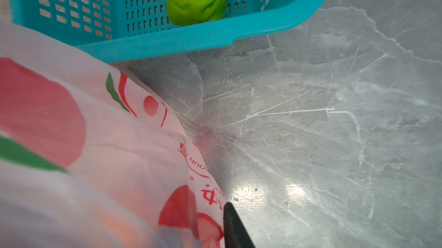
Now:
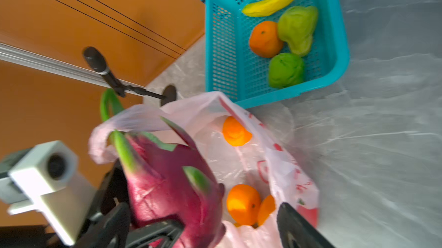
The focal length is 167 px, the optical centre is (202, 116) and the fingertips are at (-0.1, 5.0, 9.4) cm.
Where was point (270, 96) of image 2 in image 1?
[170, 39]
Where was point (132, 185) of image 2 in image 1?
out of view
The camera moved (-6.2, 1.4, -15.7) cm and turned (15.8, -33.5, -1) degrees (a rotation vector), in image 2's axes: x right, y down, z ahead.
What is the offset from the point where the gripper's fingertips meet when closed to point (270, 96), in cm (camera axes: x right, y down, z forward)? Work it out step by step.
Same point in image 1: (170, 39)
Lens distortion: small
Without the rotation = (170, 39) rotated by (-15.8, 33.5, 1) degrees = (272, 88)
Parallax in y = 88 - 96 = -8 px, too small to triangulate
Depth ≈ 28.1 cm
Right of the camera ≈ 11.4 cm
Down from the camera ≈ -3.2 cm
From the fingertips = (right, down, depth) - fingertips = (11.4, -3.2, 28.1) - (-0.1, 5.0, 9.4) = (11.5, -8.2, 18.7) cm
Would closing now pinch that exact spot? no
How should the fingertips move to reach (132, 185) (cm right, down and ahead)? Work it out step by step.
Same point in image 1: out of view, so can't triangulate
Depth ≈ 13.8 cm
Right of the camera ≈ -5.8 cm
Down from the camera ≈ 5.3 cm
From the fingertips = (right, down, depth) - fingertips = (-5.8, 5.3, 13.8) - (-0.1, 5.0, 9.4) = (-5.7, 0.3, 4.4) cm
Would closing now pinch that exact spot? no
